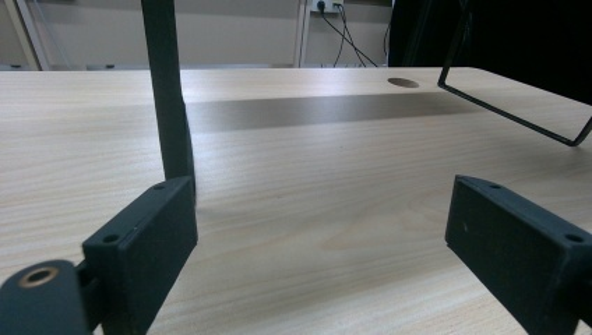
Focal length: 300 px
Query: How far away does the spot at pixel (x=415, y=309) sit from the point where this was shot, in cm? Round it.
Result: About 17 cm.
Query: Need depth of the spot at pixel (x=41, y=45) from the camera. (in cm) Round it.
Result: 115 cm.
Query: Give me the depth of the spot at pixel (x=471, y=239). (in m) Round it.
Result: Somewhere near 0.09 m.
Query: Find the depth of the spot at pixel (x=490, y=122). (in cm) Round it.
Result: 44 cm or so.
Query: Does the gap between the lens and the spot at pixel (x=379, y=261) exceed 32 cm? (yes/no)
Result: No
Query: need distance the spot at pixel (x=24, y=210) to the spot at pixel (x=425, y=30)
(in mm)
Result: Just about 1444 mm.
